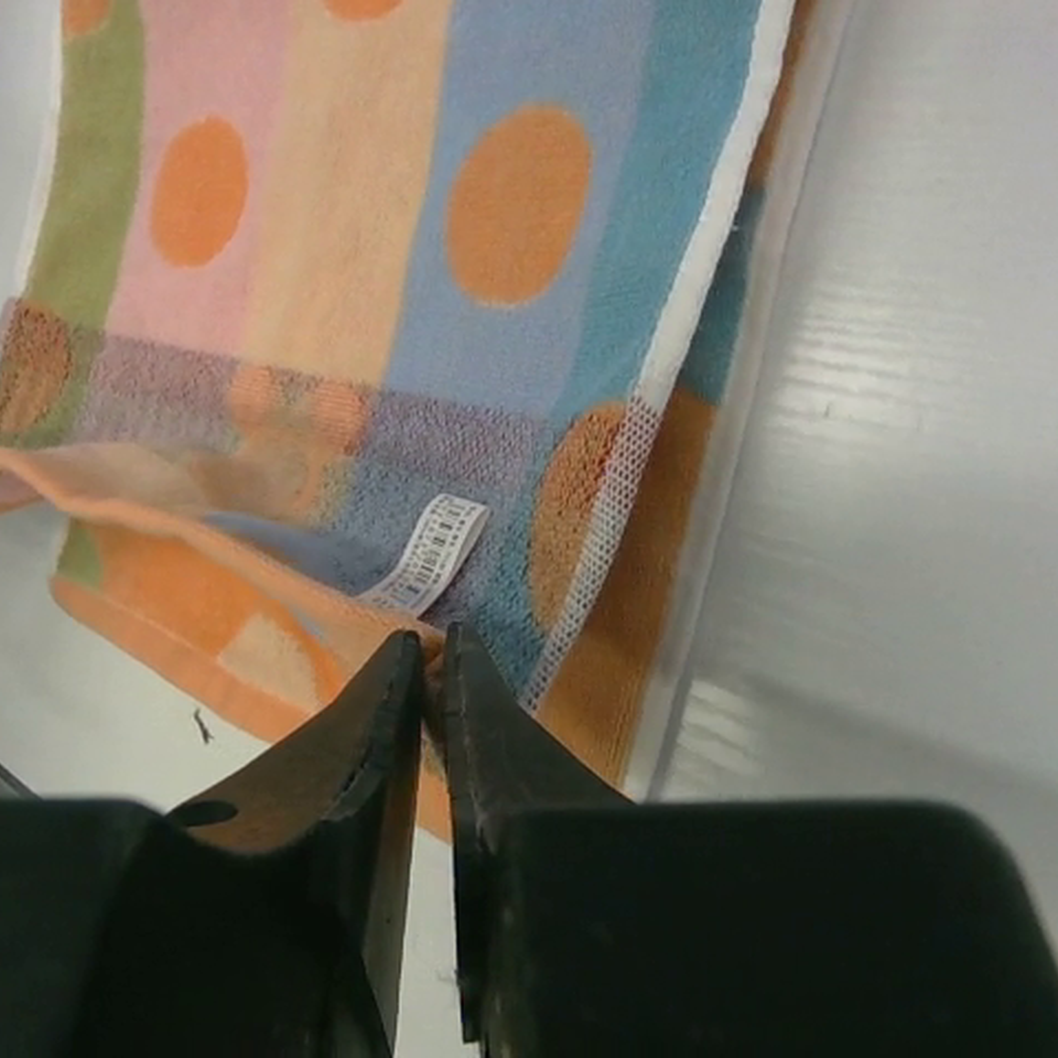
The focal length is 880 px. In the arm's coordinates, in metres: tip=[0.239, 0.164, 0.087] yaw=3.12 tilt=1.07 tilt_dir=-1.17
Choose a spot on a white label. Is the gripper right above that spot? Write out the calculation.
White label: pixel (424, 552)
Spot straight below the gripper: (556, 635)
Gap right in the image ≈ -0.035 m
Gap up in the image ≈ 0.019 m
Image right, in the arm's axes = (cos(yaw), sin(yaw)) = (cos(3.12), sin(3.12)) = (-1.000, 0.022)
Image up, in the arm's axes = (-sin(yaw), cos(yaw)) = (-0.022, -1.000)
Move = gap right · image right + gap up · image up = -0.035 · (-1.000, 0.022) + 0.019 · (-0.022, -1.000) = (0.035, -0.020) m
Goal = tip + move = (0.239, 0.164) + (0.035, -0.020) = (0.274, 0.144) m
Distance to move = √(0.035² + (-0.020)²) = 0.040 m
Lined up (within 0.02 m)? 0.040 ≥ 0.02, so no
